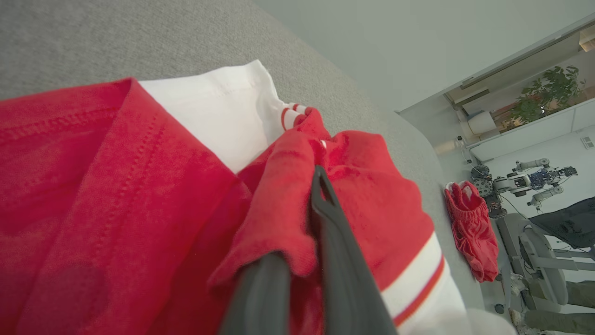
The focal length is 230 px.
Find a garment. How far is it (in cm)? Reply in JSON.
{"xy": [476, 241], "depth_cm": 38.1}
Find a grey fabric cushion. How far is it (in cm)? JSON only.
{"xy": [75, 42], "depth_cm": 9.9}
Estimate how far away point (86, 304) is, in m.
0.064
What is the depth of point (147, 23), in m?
0.130
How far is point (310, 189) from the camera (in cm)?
8.6
